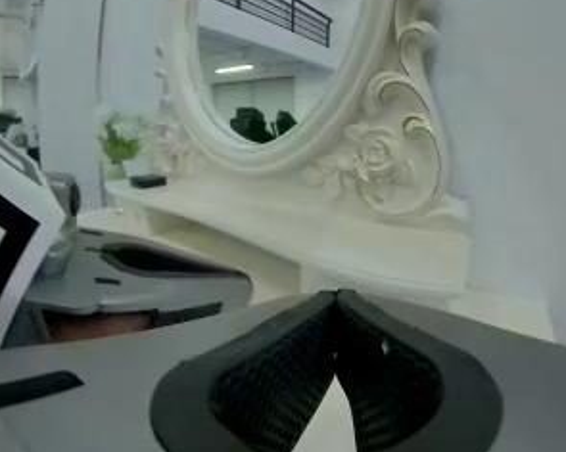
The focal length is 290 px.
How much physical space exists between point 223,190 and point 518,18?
545 millimetres

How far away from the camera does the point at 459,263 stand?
0.869 feet

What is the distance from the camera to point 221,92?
0.56 meters

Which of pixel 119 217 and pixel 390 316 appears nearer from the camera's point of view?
pixel 390 316

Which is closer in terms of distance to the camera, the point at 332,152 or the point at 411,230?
the point at 411,230

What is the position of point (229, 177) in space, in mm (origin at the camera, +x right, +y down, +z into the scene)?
(-102, -89, 542)

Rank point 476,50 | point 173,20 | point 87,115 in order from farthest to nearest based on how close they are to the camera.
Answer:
point 87,115
point 173,20
point 476,50

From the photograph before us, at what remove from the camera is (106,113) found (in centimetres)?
64.5

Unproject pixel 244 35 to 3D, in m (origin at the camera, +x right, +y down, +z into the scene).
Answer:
(-0.087, -0.363, 0.485)

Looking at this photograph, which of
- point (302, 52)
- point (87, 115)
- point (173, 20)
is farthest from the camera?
point (87, 115)

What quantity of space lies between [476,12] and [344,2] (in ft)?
0.65

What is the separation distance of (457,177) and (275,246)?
0.795 feet

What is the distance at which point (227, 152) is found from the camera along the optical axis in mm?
515

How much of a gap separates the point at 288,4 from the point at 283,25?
0.129ft

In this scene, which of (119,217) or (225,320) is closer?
(225,320)

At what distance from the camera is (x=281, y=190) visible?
18.76 inches

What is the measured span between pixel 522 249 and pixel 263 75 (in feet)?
1.63

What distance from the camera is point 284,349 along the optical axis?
0.08 metres

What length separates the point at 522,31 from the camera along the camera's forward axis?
0.693ft

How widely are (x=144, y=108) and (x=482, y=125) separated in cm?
84.3

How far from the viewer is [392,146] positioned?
1.072 feet

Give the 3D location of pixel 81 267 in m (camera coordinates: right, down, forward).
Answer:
(-0.100, 0.024, 0.137)

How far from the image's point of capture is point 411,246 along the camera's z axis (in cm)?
31.6
